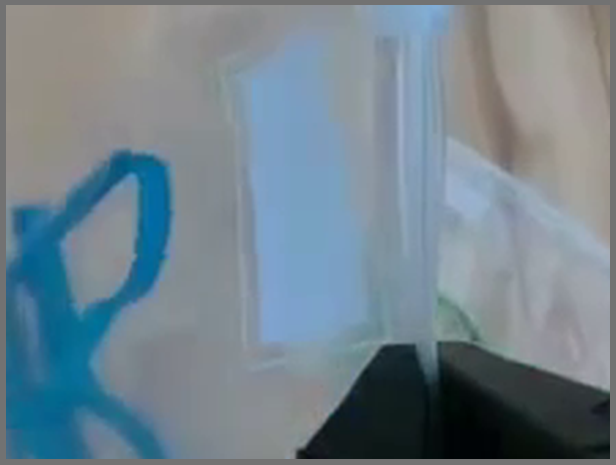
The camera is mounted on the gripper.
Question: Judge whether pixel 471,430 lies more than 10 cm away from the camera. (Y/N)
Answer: N

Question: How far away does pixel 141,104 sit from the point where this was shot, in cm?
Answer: 35.7 cm, roughly.

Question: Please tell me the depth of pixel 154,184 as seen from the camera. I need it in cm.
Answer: I'd estimate 34.4 cm.

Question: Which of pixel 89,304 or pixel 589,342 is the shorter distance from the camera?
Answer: Pixel 89,304 is nearer the lens.

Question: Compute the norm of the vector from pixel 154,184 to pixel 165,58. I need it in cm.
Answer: Just about 6.1 cm.

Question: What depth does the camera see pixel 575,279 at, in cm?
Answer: Maybe 42.1 cm.

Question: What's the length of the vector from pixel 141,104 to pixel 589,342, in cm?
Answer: About 22.7 cm apart.

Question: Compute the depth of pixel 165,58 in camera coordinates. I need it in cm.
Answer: I'd say 37.3 cm.

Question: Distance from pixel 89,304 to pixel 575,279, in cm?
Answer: Looks like 23.2 cm.

